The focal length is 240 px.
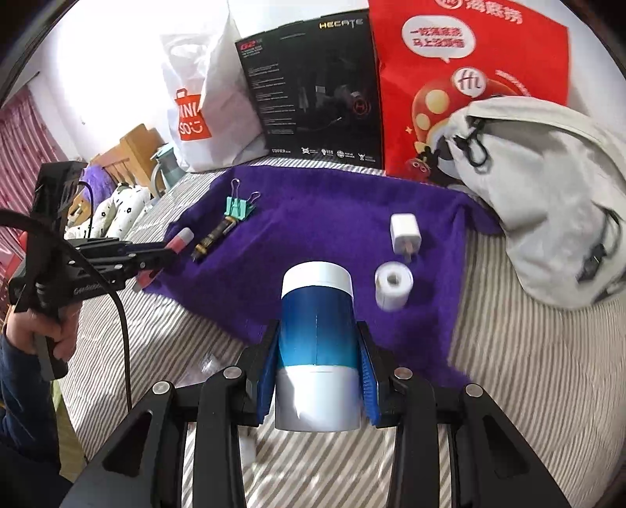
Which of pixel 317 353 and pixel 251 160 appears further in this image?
pixel 251 160

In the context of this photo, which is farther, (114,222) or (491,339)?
(114,222)

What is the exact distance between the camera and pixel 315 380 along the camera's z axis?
8.3cm

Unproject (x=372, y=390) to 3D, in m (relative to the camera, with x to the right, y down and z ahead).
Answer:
(0.018, 0.042, 0.072)

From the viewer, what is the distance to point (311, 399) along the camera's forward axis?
79 mm

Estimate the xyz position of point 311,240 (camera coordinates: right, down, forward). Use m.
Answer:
(-0.007, -0.027, 0.262)

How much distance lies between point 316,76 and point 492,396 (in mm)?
403

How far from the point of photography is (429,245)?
22.9 cm

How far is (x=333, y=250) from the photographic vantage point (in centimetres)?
24.8

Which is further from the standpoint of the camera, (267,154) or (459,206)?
(267,154)

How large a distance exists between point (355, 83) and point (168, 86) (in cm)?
34.7

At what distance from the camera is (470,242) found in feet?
0.74

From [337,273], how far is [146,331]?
0.882ft

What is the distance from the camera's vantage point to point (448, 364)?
5.10 inches

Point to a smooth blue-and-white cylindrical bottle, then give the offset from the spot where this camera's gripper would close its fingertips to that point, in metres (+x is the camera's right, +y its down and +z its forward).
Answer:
[317, 328], offset (-0.001, -0.011, -0.036)

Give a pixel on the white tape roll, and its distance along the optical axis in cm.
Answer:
[393,285], 17.9 cm

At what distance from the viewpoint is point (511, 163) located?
137mm

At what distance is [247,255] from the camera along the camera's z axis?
10.52 inches

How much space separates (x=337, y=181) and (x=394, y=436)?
0.27m
